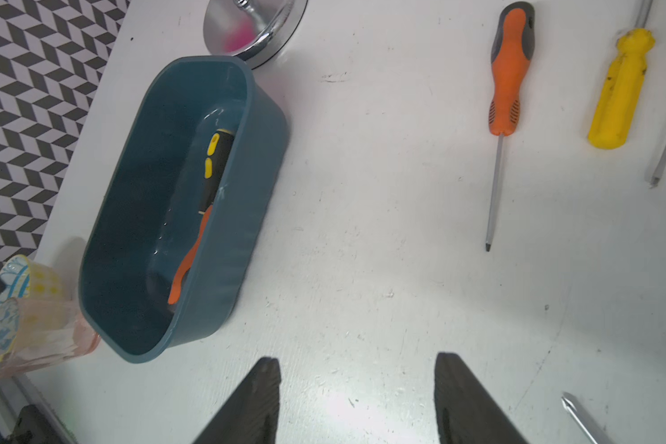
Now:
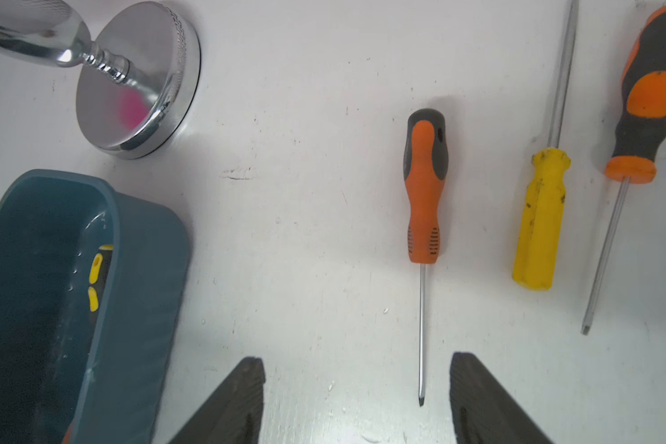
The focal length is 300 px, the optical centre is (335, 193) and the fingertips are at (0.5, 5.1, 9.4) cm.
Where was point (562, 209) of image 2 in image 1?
[642, 80]
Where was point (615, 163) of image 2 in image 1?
out of view
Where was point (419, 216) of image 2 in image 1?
[504, 90]
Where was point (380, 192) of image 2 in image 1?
[464, 84]
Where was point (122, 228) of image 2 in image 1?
[252, 98]
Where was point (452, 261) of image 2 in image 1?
[529, 135]
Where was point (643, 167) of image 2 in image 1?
out of view
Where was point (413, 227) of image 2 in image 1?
[496, 100]
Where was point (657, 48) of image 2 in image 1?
out of view
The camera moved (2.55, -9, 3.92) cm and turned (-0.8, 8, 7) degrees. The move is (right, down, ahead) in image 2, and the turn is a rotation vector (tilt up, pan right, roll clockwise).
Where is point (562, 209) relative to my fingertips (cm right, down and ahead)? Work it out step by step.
Match in image 1: (642, 80)
Lens distortion: small
With the camera's turn undone = (642, 80) rotated by (0.8, -8, -7) degrees = (554, 58)
Parallax in y = 58 - 209 = -151 px
Pixels from centre = 58 - 193 = -135 px
Depth = (focal length * move down - pixels from centre * move ahead) / parallax = (300 * (-9) - (-135) * 3.92) / (-151) = (-2700 - (-529.2)) / (-151) = -2170.8 / (-151) = 14.4 cm
Right of the camera ≈ 10.9 cm
Down from the camera ≈ 0.6 cm
From the fingertips = (right, down, depth) - fingertips = (10.9, 0.6, 14.4) - (0.5, 5.1, 9.4) = (10.4, -4.5, 5.0) cm
If I closed now, would that point be between the fingertips? no
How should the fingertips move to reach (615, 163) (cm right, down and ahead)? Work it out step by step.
Match in image 1: out of view, so can't triangulate
Depth by eye ≈ 14.4 cm
Right of the camera = (x - centre x) * depth / focal length = (615 - 335) * 14.4 / 300 = 13.4 cm
Down from the camera = (y - centre y) * depth / focal length = (163 - 193) * 14.4 / 300 = -1.4 cm
From the fingertips = (right, down, depth) - fingertips = (13.4, -1.4, 14.4) - (0.5, 5.1, 9.4) = (12.9, -6.5, 5.0) cm
If I closed now, would that point be between the fingertips? no
